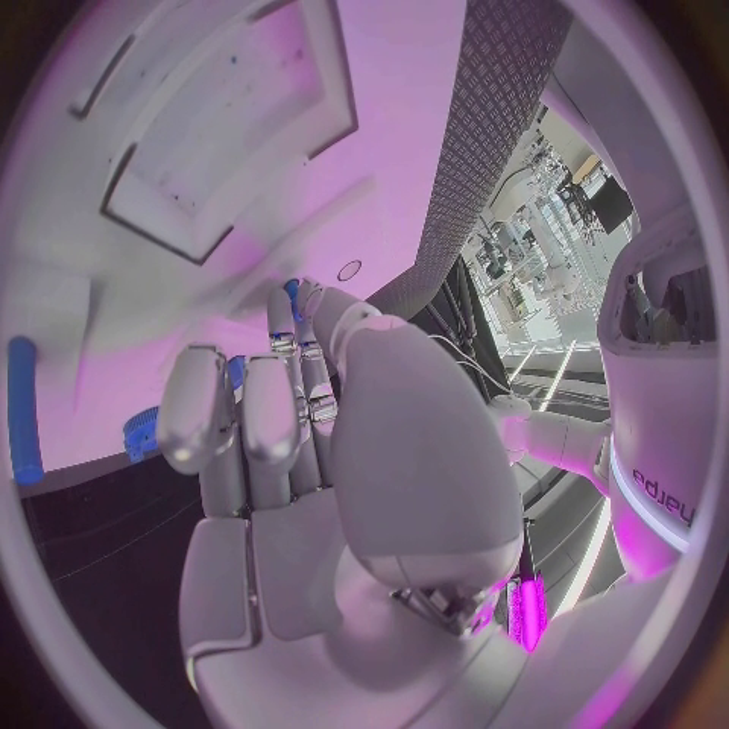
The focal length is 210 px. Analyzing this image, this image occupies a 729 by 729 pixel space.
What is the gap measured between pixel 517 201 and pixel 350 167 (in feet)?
9.18

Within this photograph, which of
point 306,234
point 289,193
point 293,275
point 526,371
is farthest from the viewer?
point 526,371

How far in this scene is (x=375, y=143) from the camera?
76 millimetres

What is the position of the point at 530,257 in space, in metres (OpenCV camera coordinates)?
(2.753, -1.360, 2.420)

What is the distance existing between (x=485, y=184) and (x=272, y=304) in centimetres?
21.5

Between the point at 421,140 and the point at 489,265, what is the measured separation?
3.63m

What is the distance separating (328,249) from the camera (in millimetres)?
126

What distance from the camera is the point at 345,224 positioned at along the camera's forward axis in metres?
0.11

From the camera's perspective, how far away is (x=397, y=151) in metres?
0.09

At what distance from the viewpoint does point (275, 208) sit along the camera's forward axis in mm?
77

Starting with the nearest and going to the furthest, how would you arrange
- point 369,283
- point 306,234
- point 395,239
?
point 306,234
point 395,239
point 369,283

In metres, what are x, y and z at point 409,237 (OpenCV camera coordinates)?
(0.050, -0.098, 0.182)

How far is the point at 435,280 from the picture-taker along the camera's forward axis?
391 mm

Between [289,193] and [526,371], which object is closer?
[289,193]

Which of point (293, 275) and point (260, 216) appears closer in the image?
point (260, 216)

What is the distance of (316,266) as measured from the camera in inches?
5.22

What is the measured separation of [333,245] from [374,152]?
0.06 meters

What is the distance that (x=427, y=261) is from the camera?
10.79 inches

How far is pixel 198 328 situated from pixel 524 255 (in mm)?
3892

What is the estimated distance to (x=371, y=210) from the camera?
118mm

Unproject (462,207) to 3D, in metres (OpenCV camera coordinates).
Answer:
(0.112, -0.135, 0.180)

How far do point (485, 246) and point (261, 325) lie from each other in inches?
143.49

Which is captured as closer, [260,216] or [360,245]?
[260,216]
